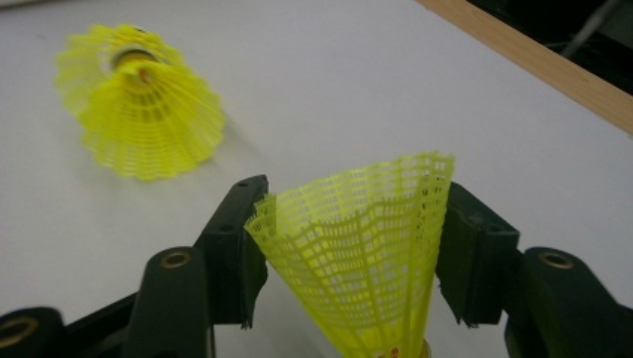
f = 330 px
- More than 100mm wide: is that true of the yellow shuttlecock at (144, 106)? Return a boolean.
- false
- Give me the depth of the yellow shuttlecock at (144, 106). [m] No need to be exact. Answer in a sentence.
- The yellow shuttlecock at (144, 106) appears at a camera distance of 0.17m.
